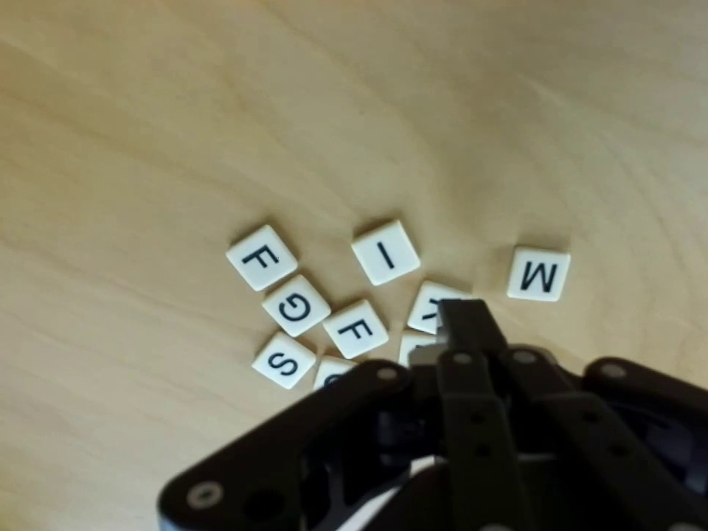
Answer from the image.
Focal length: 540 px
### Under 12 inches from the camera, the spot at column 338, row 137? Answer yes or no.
Yes

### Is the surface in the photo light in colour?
Yes, it is light.

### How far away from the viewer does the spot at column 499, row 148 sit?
Around 6.8 inches

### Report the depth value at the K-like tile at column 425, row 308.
Around 7.7 inches

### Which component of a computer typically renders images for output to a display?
The graphics processing unit (GPU).

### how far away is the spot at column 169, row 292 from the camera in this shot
Around 7.9 inches

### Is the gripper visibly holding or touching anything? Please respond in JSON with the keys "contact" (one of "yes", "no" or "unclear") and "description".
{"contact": "unclear", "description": "The black gripper is over several white tiles and partly hides them, so it is not clear whether it is holding or touching any."}

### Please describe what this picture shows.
The picture shows a black gripper above a light wooden surface on which several white tiles with dark letters are scattered.

